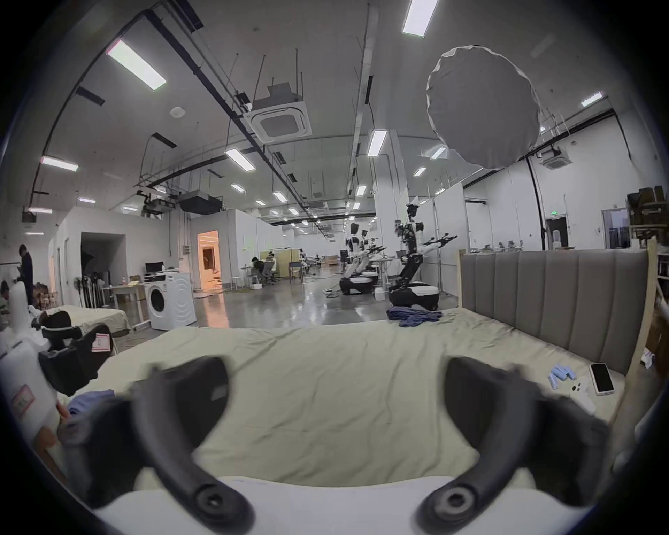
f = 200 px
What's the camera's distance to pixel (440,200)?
120.2 inches

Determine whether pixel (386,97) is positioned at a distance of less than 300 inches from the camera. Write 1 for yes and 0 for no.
1

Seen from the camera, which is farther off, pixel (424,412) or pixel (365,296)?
Pixel (365,296)

